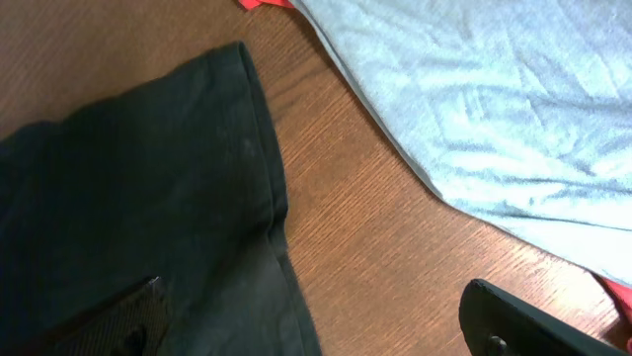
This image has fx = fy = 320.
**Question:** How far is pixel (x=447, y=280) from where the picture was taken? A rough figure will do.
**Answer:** Judging by eye, pixel (x=447, y=280) is 22 cm from the camera.

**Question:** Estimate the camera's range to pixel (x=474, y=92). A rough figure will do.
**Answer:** The range from the camera to pixel (x=474, y=92) is 21 cm.

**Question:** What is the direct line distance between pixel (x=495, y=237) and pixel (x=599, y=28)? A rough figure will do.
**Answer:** A straight line from pixel (x=495, y=237) to pixel (x=599, y=28) would be 14 cm long.

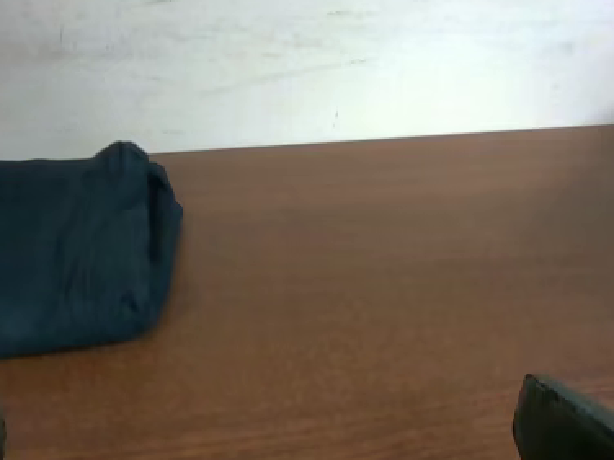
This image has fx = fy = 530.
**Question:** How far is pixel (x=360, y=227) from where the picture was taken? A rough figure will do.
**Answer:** Judging by eye, pixel (x=360, y=227) is 47 cm from the camera.

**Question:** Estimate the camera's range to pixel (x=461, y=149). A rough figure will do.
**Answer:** The range from the camera to pixel (x=461, y=149) is 61 cm.

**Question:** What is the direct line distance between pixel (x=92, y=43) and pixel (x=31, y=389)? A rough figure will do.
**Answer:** A straight line from pixel (x=92, y=43) to pixel (x=31, y=389) would be 37 cm long.

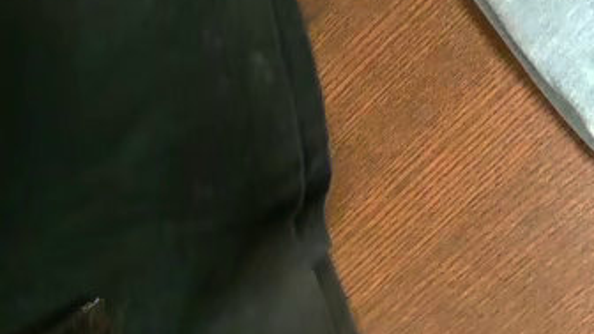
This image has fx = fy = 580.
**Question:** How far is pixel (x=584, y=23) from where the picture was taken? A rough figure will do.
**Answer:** Judging by eye, pixel (x=584, y=23) is 19 cm from the camera.

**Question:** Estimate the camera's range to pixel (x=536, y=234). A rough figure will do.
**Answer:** The range from the camera to pixel (x=536, y=234) is 22 cm.

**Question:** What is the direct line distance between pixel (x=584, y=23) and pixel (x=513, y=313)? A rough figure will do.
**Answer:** A straight line from pixel (x=584, y=23) to pixel (x=513, y=313) would be 12 cm long.

